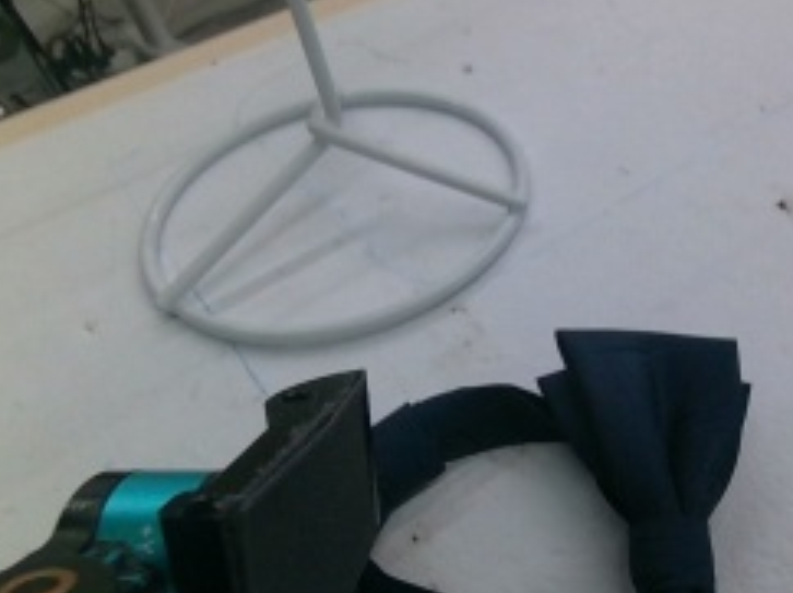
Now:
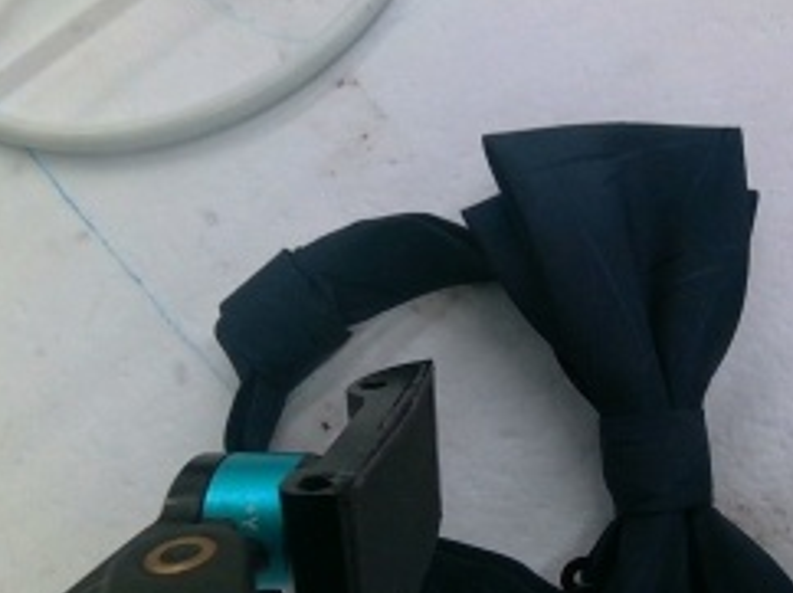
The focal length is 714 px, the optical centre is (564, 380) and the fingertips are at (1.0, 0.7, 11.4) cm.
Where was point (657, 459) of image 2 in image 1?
[671, 550]
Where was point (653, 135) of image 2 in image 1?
[674, 342]
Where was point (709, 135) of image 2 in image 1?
[713, 344]
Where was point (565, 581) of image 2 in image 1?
out of view
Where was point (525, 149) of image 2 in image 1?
[585, 339]
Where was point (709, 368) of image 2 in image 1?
[714, 495]
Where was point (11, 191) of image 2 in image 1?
[214, 368]
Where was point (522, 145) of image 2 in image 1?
[582, 337]
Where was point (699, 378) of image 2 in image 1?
[706, 498]
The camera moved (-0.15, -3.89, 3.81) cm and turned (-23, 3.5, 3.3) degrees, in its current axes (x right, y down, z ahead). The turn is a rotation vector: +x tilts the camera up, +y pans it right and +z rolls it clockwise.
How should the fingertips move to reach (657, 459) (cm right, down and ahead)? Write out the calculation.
In image 1: (671, 550)
Lens distortion: small
With the camera's turn undone = (671, 550) rotated by (23, -3.5, -3.3) degrees = (626, 254)
Parallax in y = 254 - 459 = -205 px
Pixels from centre = 254 - 380 = -126 px
Depth = (focal length * move down - pixels from centre * move ahead) / parallax = (714 * (-3.89) - (-126) * 3.81) / (-205) = (-2777.46 - (-480.06)) / (-205) = -2297.4 / (-205) = 11.2 cm
Right of the camera = (x - centre x) * depth / focal length = (657 - 564) * 11.2 / 714 = 1.5 cm
Down from the camera = (y - centre y) * depth / focal length = (459 - 380) * 11.2 / 714 = 1.2 cm
Offset = (right, down, depth) - fingertips = (1.5, 1.2, 11.2) - (1.0, 0.7, 11.4) = (0.5, 0.5, -0.2) cm
Between the fingers? yes
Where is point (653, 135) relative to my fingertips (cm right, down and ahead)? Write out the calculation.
In image 1: (674, 342)
Lens distortion: small
With the camera's turn undone = (674, 342) rotated by (23, -3.5, -3.3) degrees = (627, 27)
Parallax in y = 27 - 135 = -108 px
Pixels from centre = 27 - 380 = -353 px
Depth = (focal length * move down - pixels from centre * move ahead) / parallax = (714 * (-3.89) - (-353) * 3.81) / (-108) = (-2777.46 - (-1344.93)) / (-108) = -1432.53 / (-108) = 13.3 cm
Right of the camera = (x - centre x) * depth / focal length = (653 - 564) * 13.3 / 714 = 1.7 cm
Down from the camera = (y - centre y) * depth / focal length = (135 - 380) * 13.3 / 714 = -4.6 cm
Offset = (right, down, depth) - fingertips = (1.7, -4.6, 13.3) - (1.0, 0.7, 11.4) = (0.7, -5.3, 1.9) cm
Between the fingers? no
